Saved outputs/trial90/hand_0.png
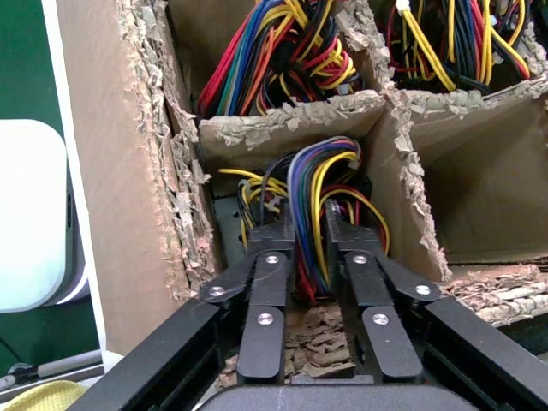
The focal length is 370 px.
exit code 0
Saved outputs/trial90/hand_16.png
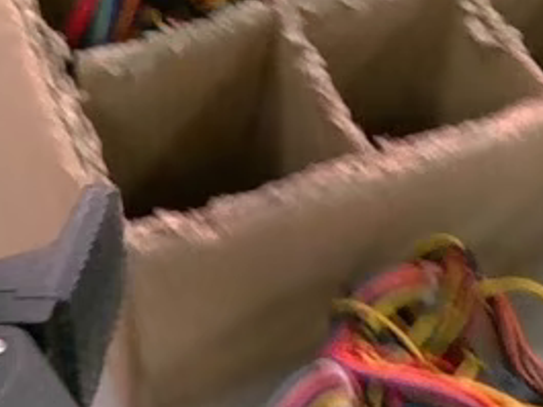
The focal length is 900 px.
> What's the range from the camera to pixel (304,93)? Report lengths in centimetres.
Its depth is about 38.0 cm.
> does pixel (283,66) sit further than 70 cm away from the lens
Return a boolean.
false
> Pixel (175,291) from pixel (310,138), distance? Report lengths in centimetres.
My estimate is 9.7 cm.
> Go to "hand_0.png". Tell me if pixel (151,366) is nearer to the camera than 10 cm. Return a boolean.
true
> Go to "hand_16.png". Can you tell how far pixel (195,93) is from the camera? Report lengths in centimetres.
40.2 cm.
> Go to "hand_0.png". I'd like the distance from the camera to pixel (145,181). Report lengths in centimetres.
Approximately 14.1 cm.
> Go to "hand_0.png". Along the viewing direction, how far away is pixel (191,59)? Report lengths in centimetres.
Somewhere near 21.7 cm.
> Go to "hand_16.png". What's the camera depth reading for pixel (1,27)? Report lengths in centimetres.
That's 34.7 cm.
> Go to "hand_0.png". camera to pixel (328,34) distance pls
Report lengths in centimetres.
The camera is 18.0 cm from pixel (328,34).
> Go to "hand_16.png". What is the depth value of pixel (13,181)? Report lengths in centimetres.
Estimated at 34.5 cm.
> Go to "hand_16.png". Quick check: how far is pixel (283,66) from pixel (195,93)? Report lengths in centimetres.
4.3 cm
